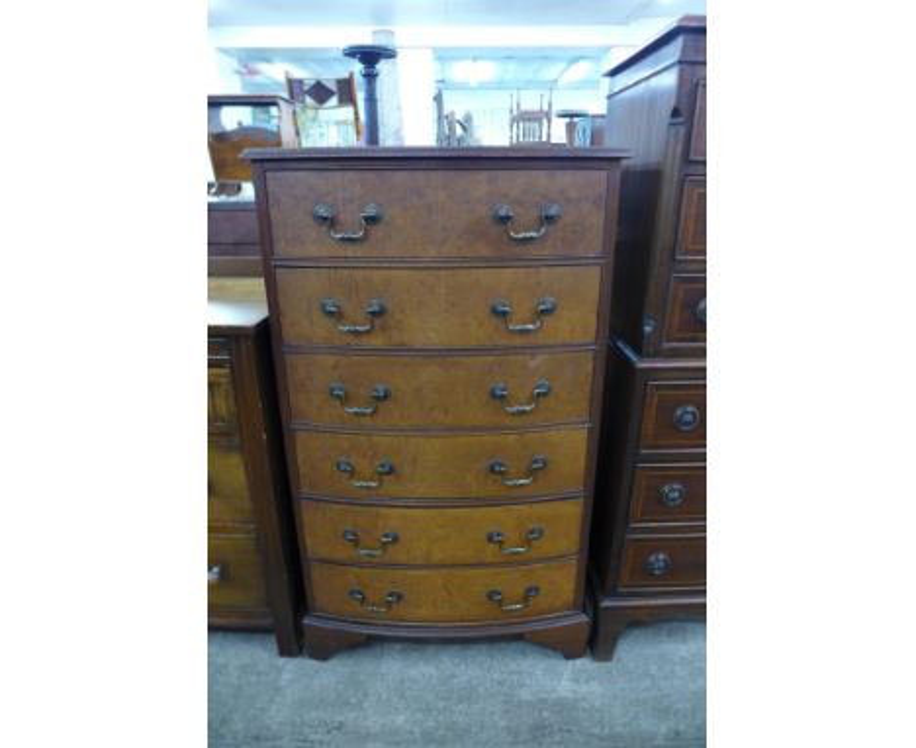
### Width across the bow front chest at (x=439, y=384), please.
about 66.4cm

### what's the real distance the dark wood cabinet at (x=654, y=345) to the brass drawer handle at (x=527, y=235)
about 37.8cm

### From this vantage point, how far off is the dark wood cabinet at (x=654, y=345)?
about 131.1cm

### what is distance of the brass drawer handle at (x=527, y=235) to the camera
about 117.0cm

